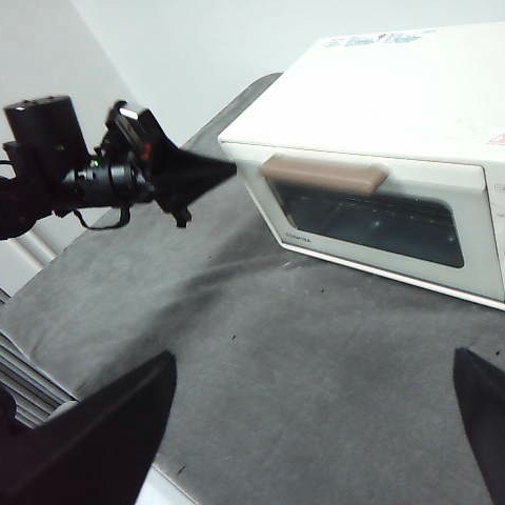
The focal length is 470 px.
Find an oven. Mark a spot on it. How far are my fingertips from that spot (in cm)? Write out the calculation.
Where the fingertips would meet: pixel (316, 364), depth ≈ 12.3 cm
Oven: pixel (440, 95), depth ≈ 41.5 cm
Ahead = object depth - fingertip depth = 41.5 - 12.3 = 29.2 cm
Right of the fingertips ≈ 11.0 cm
Down from the fingertips ≈ -16.5 cm
Total distance = sqrt(ahead^2 + right^2 + down^2) = sqrt(29.2^2 + 11.0^2 + (-16.5)^2) = 35.3 cm
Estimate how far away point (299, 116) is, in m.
0.48
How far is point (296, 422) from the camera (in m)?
0.48
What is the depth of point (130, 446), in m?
0.10
